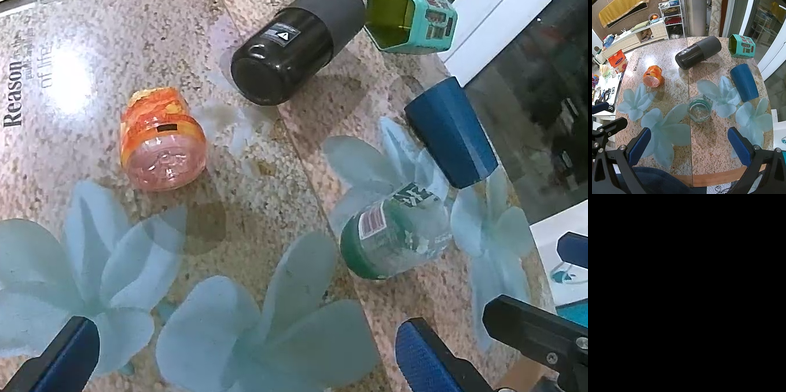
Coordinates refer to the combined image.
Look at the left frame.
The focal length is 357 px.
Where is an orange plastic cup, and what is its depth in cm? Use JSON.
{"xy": [160, 138], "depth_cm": 22.6}
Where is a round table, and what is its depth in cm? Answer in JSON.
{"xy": [155, 27], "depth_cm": 34.1}
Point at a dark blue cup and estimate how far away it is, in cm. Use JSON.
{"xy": [452, 132], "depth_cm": 33.3}
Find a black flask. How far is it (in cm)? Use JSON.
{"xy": [294, 42], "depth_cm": 28.6}
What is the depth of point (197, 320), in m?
0.257
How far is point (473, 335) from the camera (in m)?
0.316
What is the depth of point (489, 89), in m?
0.819
